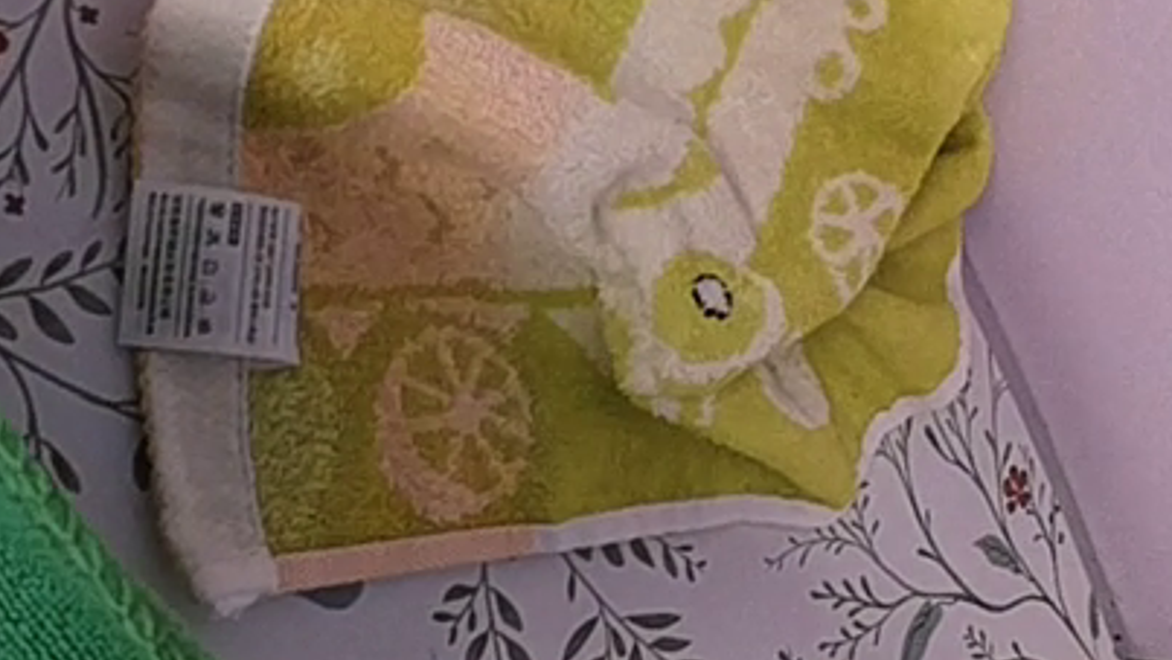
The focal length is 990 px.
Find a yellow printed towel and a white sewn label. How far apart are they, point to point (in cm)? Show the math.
Yellow printed towel: at (600, 24), depth ~ 21.6 cm
White sewn label: at (210, 257), depth ~ 17.3 cm
Gap in the image plane ~ 9.9 cm
Depth gap = 21.6 - 17.3 = 4.3 cm
Straight-line distance = sqrt(gap in the image plane**2 + depth gap**2) = sqrt(9.9**2 + 4.3**2) = 10.8 cm
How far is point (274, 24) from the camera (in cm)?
16.2
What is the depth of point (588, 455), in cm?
21.0
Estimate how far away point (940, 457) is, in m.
0.27
